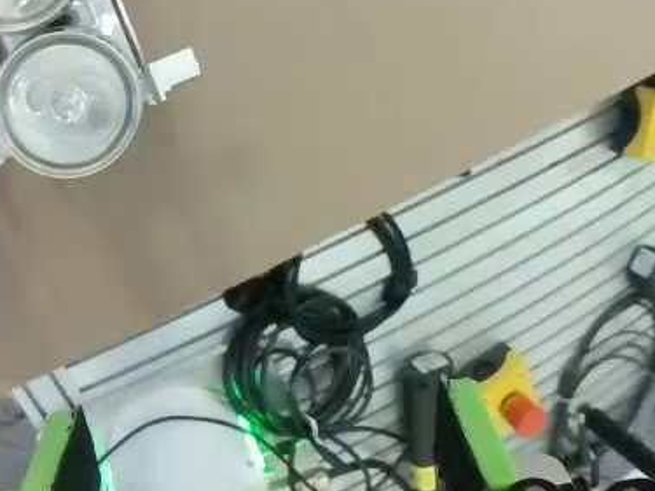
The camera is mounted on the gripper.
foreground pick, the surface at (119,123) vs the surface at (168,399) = the surface at (119,123)
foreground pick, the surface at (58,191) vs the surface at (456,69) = the surface at (58,191)
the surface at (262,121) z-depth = 0.388 m
